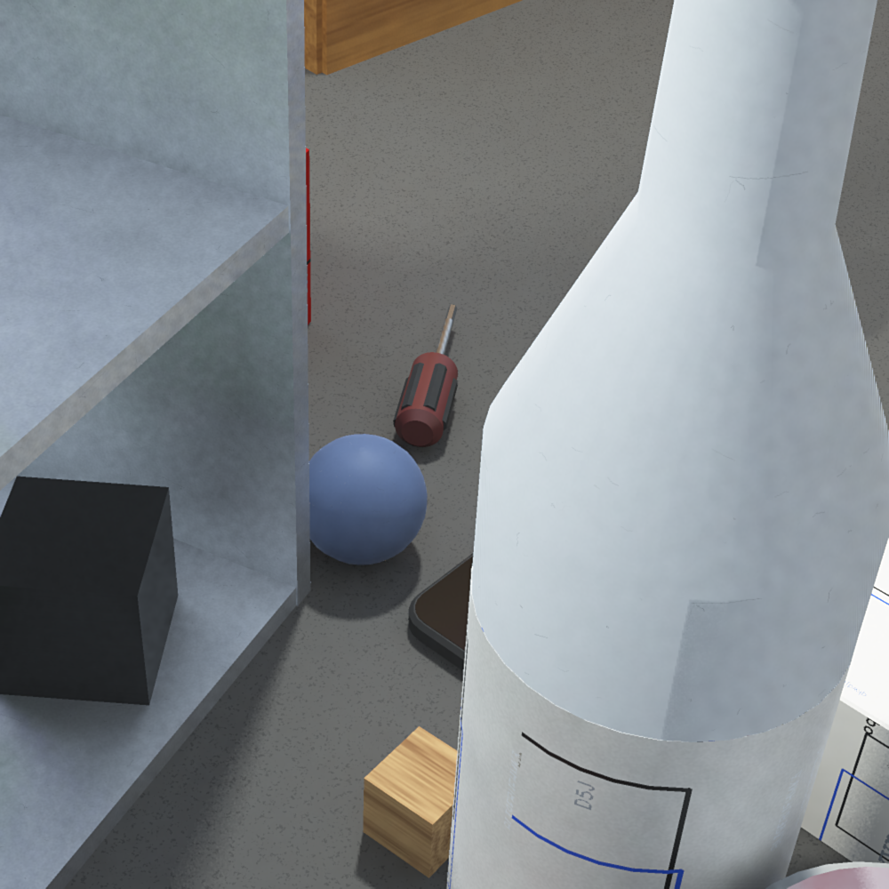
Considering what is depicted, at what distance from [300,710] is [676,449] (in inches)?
9.92

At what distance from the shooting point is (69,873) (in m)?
0.43

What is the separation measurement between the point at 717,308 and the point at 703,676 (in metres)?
0.07

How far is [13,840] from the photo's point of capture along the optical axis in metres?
0.43

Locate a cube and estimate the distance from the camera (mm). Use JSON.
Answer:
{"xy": [412, 801], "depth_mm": 428}

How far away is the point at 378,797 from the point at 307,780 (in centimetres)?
3.5

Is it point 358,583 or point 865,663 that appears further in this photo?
point 358,583

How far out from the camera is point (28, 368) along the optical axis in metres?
0.36

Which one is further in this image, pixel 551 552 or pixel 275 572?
pixel 275 572

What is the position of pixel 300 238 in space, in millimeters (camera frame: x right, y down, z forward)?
(-39, -55, 431)

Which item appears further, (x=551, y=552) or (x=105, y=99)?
(x=105, y=99)

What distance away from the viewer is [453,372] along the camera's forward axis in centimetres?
59.2

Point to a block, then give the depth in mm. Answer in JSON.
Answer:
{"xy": [84, 589], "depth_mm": 442}

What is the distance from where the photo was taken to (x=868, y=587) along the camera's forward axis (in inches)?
11.18

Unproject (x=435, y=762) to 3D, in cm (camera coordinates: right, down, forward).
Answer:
(-0.3, 8.7, 43.9)

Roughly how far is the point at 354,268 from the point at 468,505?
152mm

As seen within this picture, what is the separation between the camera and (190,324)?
463mm

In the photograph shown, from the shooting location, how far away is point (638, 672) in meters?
0.28

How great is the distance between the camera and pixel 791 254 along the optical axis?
24.7cm
